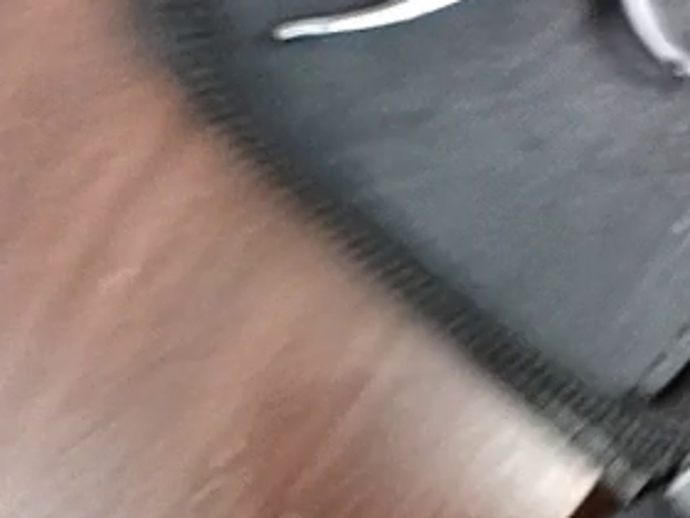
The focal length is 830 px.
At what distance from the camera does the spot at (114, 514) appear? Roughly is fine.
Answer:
0.11 metres, roughly.
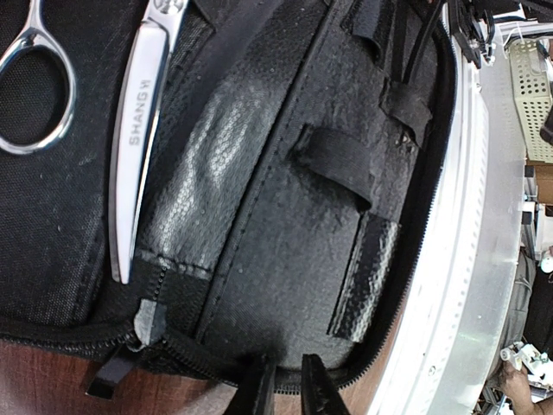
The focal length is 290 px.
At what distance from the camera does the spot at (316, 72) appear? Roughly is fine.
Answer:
0.10 metres, roughly.
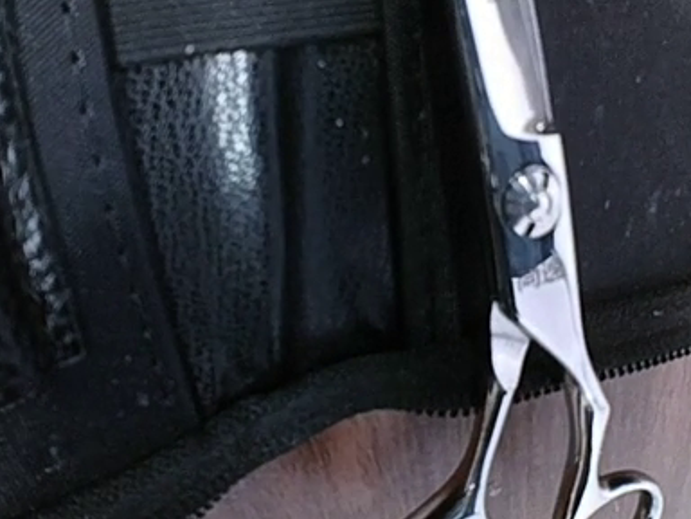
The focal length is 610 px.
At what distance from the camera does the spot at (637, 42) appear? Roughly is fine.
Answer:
0.07 metres, roughly.
